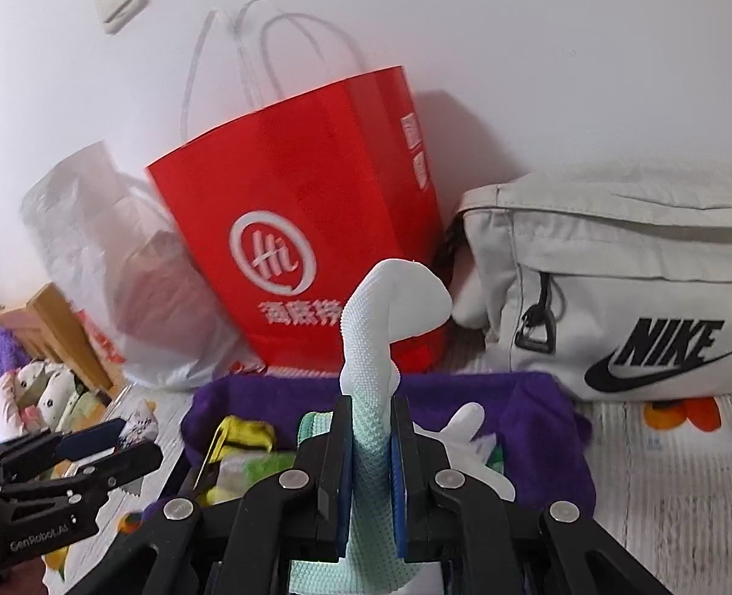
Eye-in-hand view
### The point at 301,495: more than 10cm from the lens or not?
Nope.

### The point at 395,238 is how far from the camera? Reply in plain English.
The point at 395,238 sits about 26.7cm away.

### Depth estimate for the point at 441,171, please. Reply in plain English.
34.7cm.

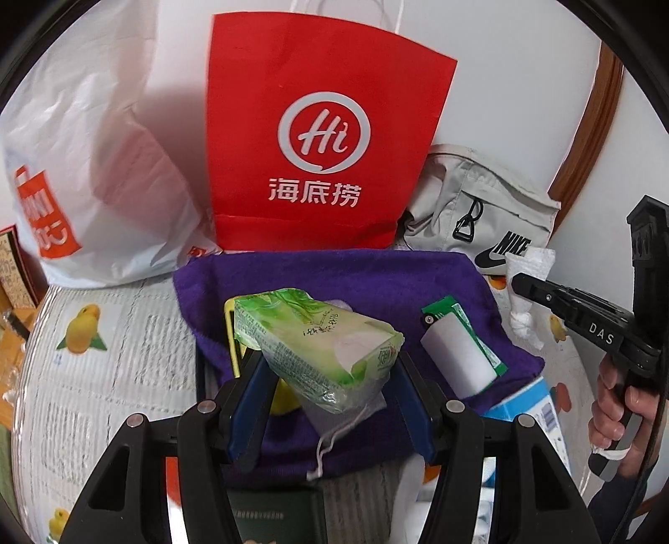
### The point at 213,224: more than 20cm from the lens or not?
Yep.

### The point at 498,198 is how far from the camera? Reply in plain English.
The point at 498,198 sits about 28.6cm away.

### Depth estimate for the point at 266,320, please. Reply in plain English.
10.7cm.

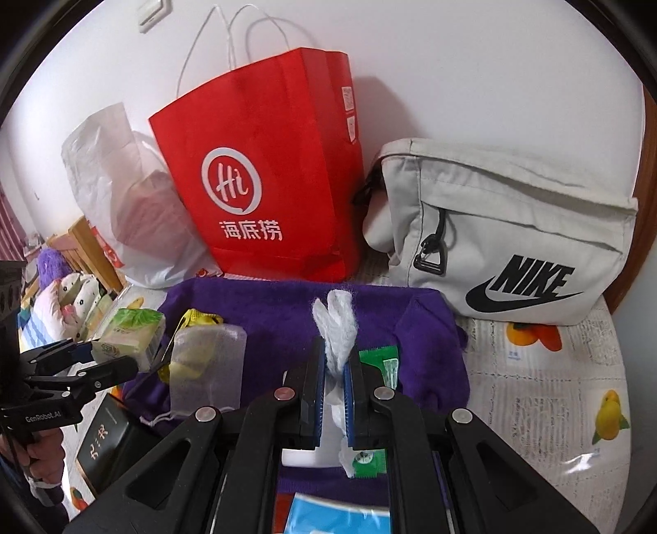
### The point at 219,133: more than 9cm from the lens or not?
Yep.

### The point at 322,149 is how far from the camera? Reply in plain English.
The point at 322,149 sits about 20.1cm away.

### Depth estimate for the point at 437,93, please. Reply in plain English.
22.4cm.

